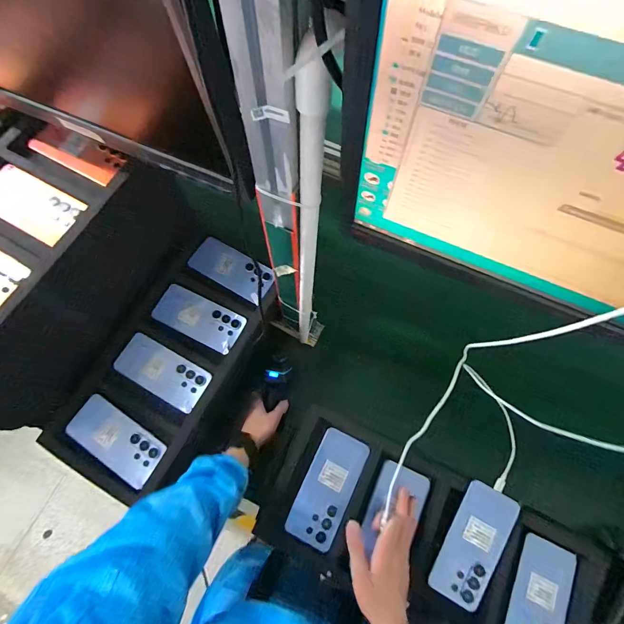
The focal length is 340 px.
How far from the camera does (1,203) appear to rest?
50.5cm

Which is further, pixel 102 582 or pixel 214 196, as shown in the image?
pixel 214 196

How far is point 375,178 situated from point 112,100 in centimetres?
57.8

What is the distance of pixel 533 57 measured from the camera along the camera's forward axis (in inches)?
5.76

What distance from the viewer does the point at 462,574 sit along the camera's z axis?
0.50 m

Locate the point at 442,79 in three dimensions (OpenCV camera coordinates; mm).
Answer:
(66, -118, 173)

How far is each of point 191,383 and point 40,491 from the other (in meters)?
1.25

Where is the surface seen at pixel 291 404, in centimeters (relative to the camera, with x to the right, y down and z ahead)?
(-4.0, 18.1, 66.2)

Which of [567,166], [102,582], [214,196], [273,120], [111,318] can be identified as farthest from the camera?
[214,196]

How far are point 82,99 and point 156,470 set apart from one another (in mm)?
634

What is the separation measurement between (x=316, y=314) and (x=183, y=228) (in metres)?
0.32

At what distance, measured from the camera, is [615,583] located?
58.7 cm

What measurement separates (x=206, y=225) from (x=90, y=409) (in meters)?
0.39

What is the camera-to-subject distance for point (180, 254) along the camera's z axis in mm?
671

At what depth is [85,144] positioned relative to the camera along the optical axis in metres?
0.54

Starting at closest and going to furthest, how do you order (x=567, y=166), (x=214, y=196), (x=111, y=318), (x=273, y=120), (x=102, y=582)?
(x=567, y=166) < (x=273, y=120) < (x=102, y=582) < (x=111, y=318) < (x=214, y=196)

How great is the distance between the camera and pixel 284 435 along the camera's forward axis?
25.15 inches

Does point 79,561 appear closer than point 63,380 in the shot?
Yes

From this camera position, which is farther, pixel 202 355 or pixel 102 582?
pixel 202 355

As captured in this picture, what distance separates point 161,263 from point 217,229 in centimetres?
13.1

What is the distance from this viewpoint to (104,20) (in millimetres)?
532

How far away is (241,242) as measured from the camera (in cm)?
74.2

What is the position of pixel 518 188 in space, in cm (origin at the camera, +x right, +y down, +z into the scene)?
(13.7, -8.2, 22.6)
